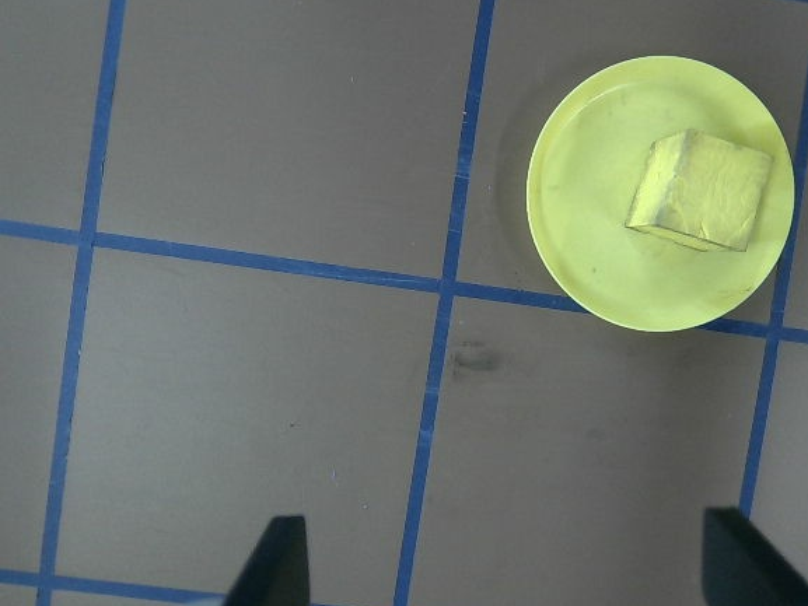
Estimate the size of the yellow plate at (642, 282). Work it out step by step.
Actual span ≈ 18.6 cm
Edges: (660, 56), (660, 330)
Span in the image = 330 - 56 = 274 px
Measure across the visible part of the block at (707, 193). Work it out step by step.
Actual span ≈ 7.5 cm
Edges: (644, 173), (756, 209)
Span in the image = √((756 - 644)² + (209 - 173)²) = 118 px
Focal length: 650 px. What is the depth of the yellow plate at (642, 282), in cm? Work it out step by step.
Depth = focal length × actual span / span in the image = 650 × 18.6 / 274 = 44.1 cm
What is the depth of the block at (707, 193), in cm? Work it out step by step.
Depth = focal length × actual span / span in the image = 650 × 7.5 / 118 = 41.3 cm
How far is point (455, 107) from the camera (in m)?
0.45
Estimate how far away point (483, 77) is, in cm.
44.6
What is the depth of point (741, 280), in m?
0.45
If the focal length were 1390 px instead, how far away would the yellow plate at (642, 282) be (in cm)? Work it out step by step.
Depth = focal length × actual span / span in the image = 1390 × 18.6 / 274 = 94.4 cm
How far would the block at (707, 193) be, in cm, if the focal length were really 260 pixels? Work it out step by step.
Depth = focal length × actual span / span in the image = 260 × 7.5 / 118 = 16.5 cm
